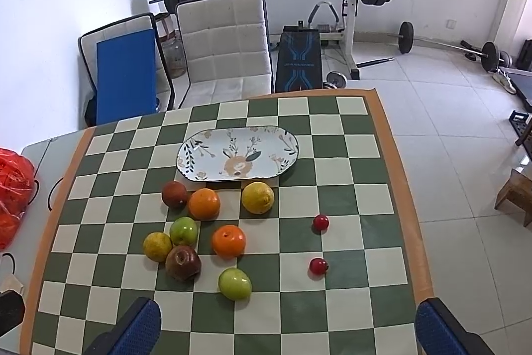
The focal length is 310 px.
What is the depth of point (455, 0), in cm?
184.5
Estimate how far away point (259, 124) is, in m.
0.75
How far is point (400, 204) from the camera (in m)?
0.61
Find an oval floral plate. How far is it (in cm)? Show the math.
Location: (238, 153)
Opposite edges: (176, 158), (300, 149)
Size in the image = √((300 - 176)² + (158 - 149)²) = 124 px
Physical size ≈ 29.0 cm
Distance from the camera = focal length · physical size / size in the image = 310 · 29.0 / 124 = 72.5 cm
